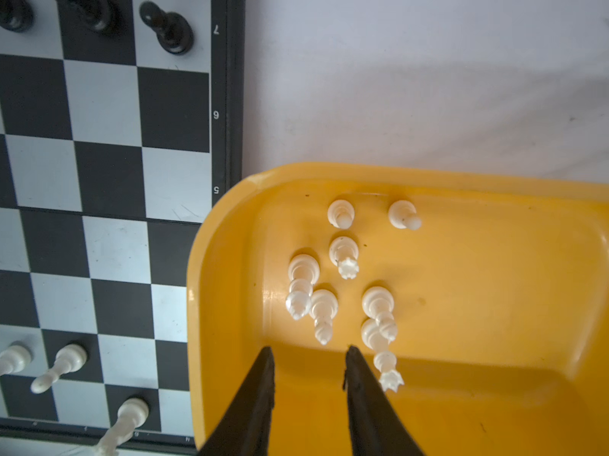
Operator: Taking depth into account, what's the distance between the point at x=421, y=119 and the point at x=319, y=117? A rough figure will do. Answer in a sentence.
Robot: The vector from the point at x=421, y=119 to the point at x=319, y=117 has a length of 2 in.
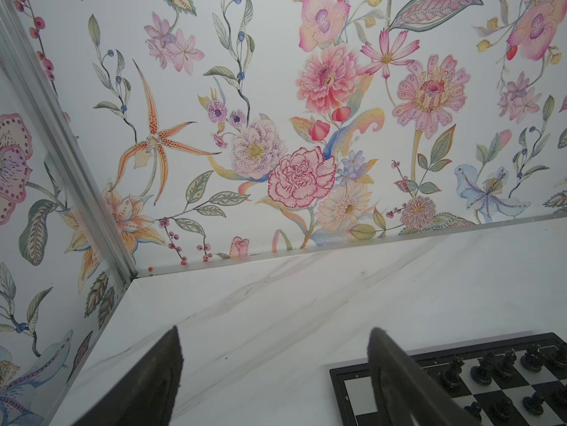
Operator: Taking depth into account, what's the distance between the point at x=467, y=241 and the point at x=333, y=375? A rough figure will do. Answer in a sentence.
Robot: The vector from the point at x=467, y=241 to the point at x=333, y=375 has a length of 17 in.
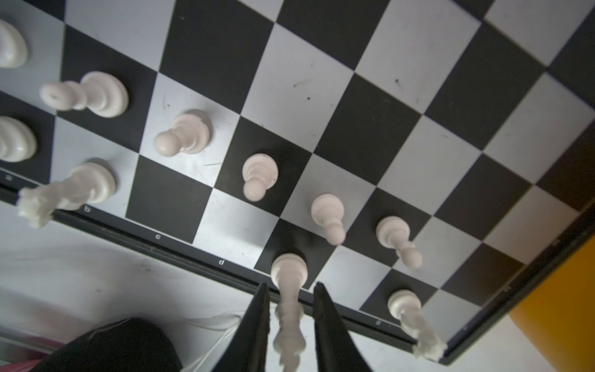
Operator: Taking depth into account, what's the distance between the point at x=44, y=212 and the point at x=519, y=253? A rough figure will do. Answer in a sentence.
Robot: The vector from the point at x=44, y=212 to the point at x=519, y=253 has a length of 9 in.
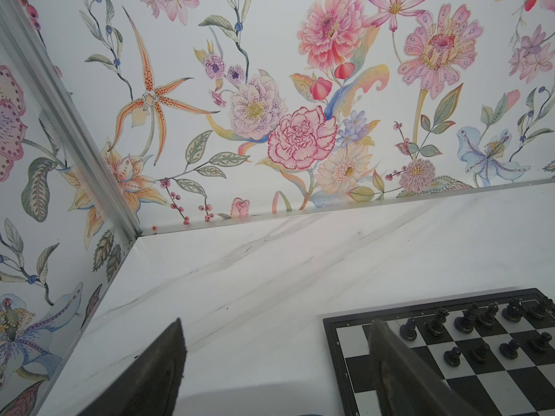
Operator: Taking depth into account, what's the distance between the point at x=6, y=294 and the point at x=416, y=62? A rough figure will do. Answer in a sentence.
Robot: The vector from the point at x=6, y=294 to the point at x=416, y=62 has a length of 30 in.
